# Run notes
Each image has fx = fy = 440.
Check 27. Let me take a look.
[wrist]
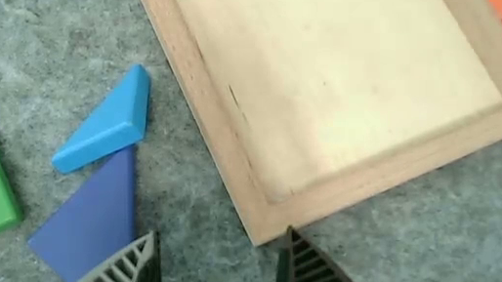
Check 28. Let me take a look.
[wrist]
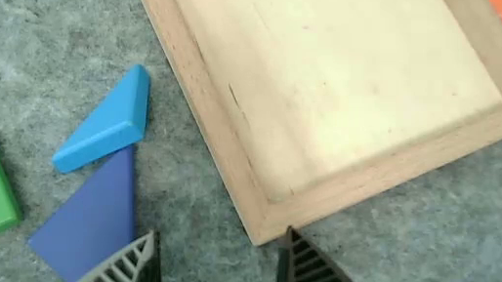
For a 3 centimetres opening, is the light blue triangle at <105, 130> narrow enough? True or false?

true

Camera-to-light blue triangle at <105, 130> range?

In this image, the depth of the light blue triangle at <105, 130> is roughly 14.8 centimetres.

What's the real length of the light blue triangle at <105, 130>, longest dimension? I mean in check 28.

From one end to the other, the light blue triangle at <105, 130> is roughly 3.9 centimetres.

